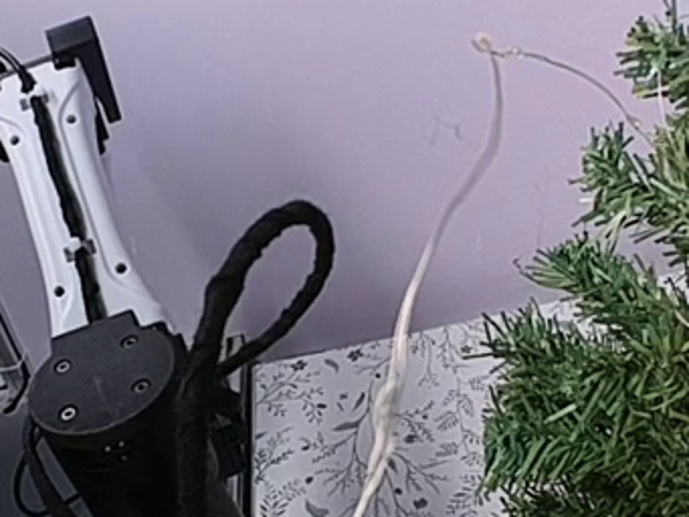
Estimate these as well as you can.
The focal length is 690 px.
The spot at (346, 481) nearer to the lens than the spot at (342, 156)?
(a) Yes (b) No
a
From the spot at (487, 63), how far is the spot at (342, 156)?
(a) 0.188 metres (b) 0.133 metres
a
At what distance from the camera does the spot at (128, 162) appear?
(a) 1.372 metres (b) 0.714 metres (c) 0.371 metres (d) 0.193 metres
b
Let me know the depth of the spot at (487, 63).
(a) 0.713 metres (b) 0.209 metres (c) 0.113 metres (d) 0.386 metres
a
